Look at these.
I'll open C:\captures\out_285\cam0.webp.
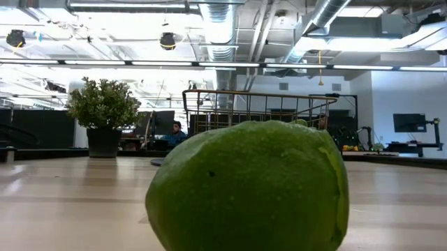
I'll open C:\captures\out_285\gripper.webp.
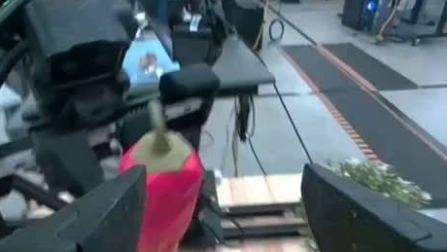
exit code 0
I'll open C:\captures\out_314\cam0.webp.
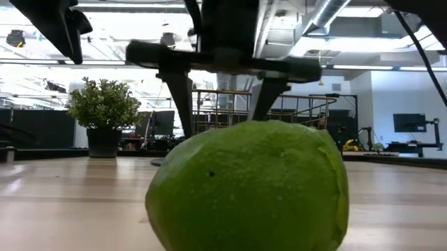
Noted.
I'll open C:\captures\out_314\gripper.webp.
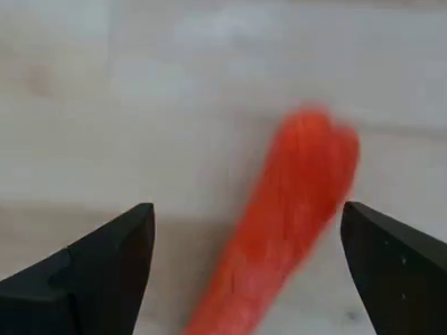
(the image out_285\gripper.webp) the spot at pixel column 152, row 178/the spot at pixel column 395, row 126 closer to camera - The spot at pixel column 152, row 178.
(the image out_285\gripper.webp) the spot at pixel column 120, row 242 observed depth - 8 cm.
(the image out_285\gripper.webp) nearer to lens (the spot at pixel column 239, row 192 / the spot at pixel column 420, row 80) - The spot at pixel column 239, row 192.
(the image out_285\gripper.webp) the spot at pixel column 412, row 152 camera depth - 213 cm.
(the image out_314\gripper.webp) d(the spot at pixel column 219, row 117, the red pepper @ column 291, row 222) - 5 cm.
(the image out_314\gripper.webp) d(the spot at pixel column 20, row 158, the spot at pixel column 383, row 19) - 16 cm.
